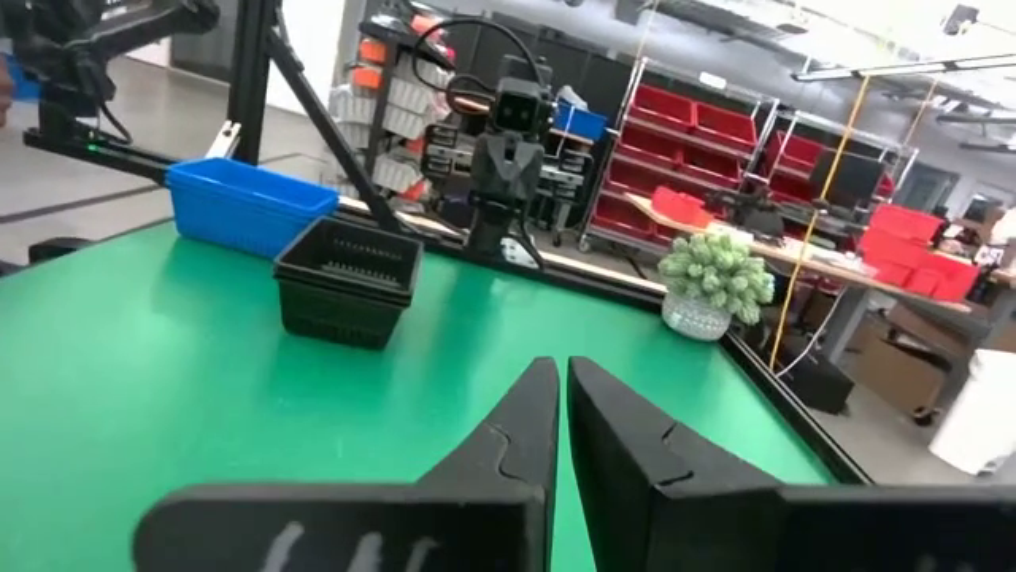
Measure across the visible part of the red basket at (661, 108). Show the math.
Actual size ≈ 47.1 cm
Endpoints: (634, 99), (695, 119)
Size in the image = √((695 − 634)² + (119 − 99)²) = 64 px
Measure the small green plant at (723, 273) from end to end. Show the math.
Actual size ≈ 13.6 cm
Endpoints: (670, 252), (772, 293)
Size in the image = √((772 − 670)² + (293 − 252)²) = 110 px
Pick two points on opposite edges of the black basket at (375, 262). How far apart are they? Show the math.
Actual size ≈ 10.5 cm
Endpoints: (275, 266), (409, 300)
Size in the image = √((409 − 275)² + (300 − 266)²) = 138 px
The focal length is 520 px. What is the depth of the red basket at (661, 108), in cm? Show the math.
Distance = focal length × actual size ÷ size in the image = 520 × 47.1 ÷ 64 = 382.7 cm
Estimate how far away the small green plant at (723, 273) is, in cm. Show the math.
Distance = focal length × actual size ÷ size in the image = 520 × 13.6 ÷ 110 = 64.3 cm
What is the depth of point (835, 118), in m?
4.238
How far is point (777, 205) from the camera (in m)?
3.111
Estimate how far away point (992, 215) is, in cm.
276.4
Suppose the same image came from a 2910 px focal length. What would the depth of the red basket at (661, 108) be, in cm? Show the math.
Distance = focal length × actual size ÷ size in the image = 2910 × 47.1 ÷ 64 = 2141.6 cm
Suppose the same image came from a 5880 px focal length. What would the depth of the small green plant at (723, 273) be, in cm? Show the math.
Distance = focal length × actual size ÷ size in the image = 5880 × 13.6 ÷ 110 = 727.0 cm
